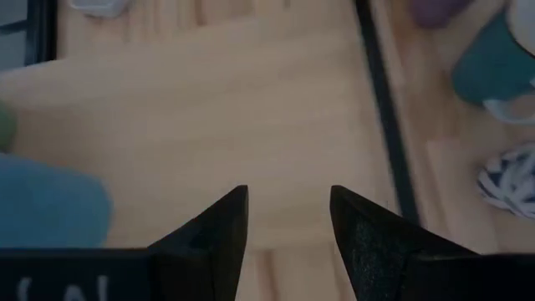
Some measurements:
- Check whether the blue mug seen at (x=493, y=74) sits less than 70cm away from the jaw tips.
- Yes
